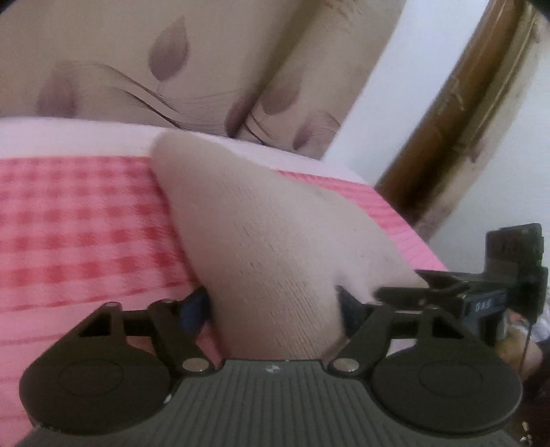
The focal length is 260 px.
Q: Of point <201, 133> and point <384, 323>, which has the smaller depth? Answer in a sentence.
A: Point <384, 323> sits closer.
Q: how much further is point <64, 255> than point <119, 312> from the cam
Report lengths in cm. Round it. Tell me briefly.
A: 5 cm farther.
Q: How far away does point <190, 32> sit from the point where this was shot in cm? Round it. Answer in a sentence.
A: The depth is 23 cm.
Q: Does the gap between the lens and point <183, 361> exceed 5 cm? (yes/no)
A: Yes
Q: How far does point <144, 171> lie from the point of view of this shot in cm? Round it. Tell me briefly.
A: Approximately 25 cm.
